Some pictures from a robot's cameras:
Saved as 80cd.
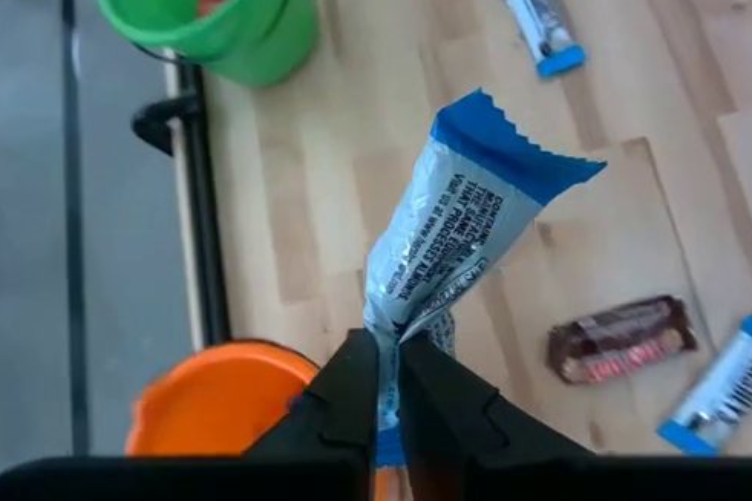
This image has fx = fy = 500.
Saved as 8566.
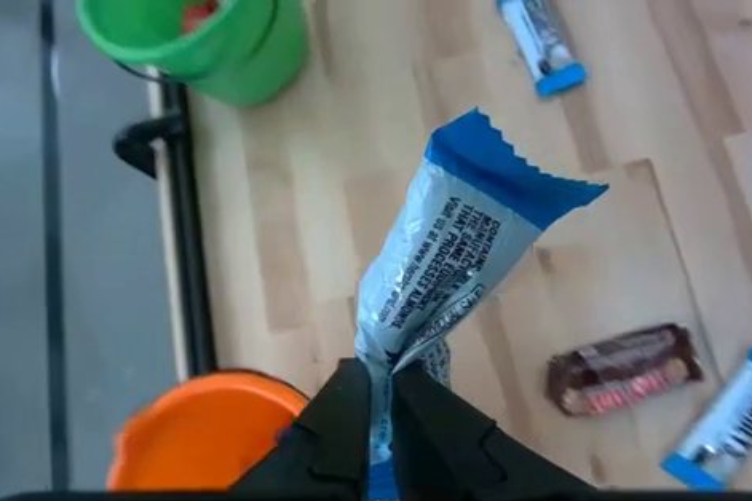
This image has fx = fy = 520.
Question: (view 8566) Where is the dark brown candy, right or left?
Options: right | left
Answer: right

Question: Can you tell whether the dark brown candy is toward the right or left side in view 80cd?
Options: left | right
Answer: right

